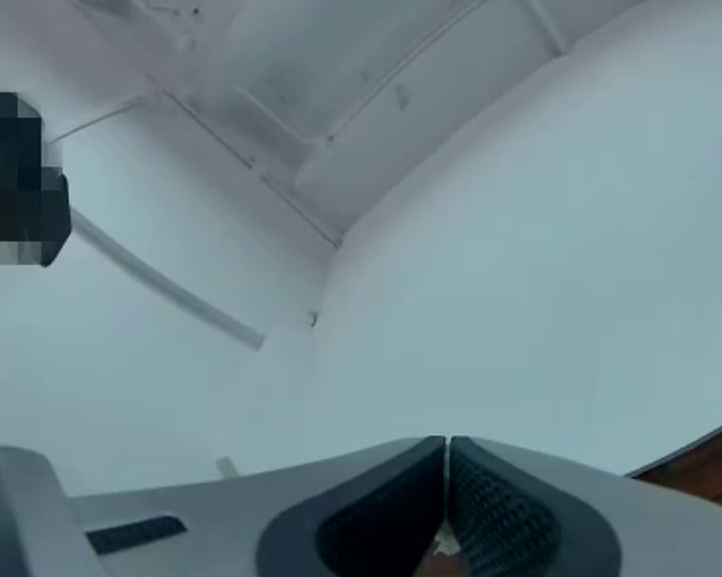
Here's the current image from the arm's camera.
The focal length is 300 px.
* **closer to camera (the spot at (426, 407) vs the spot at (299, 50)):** The spot at (426, 407).
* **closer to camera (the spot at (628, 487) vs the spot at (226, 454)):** The spot at (628, 487).
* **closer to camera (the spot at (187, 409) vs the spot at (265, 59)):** The spot at (187, 409).
